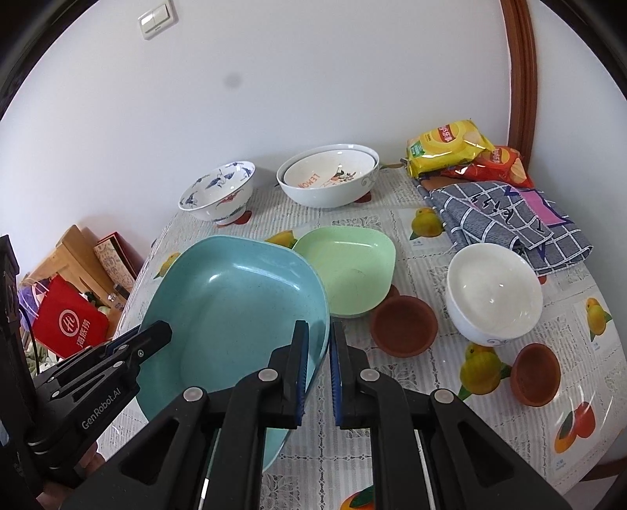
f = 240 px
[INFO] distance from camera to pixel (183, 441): 0.043 m
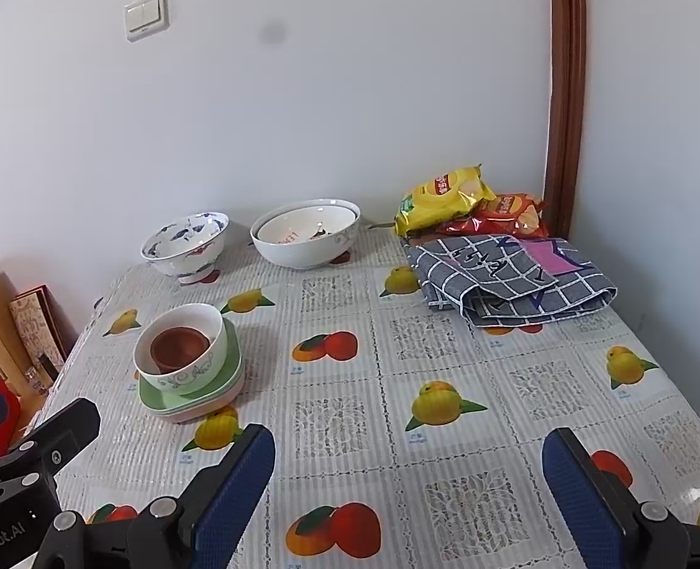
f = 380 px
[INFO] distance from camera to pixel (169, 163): 0.701 m
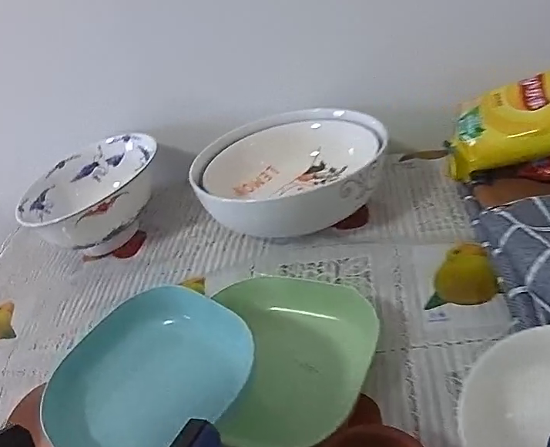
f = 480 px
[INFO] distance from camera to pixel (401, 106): 0.542 m
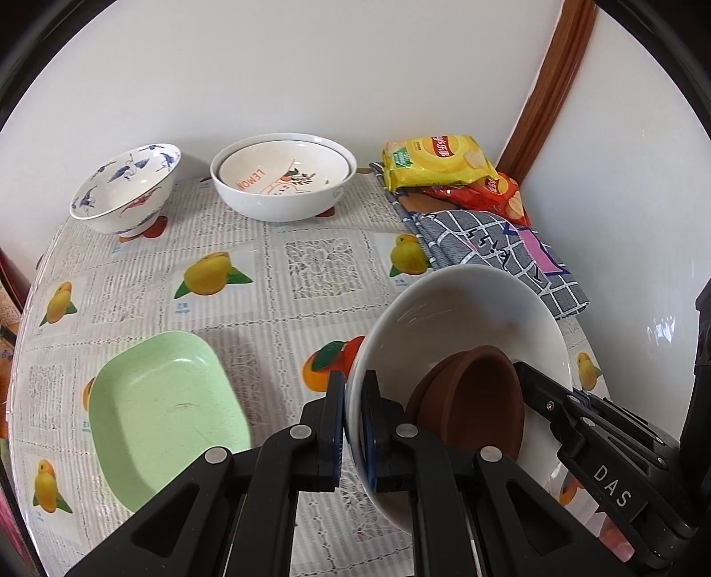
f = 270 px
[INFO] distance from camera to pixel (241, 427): 0.173 m
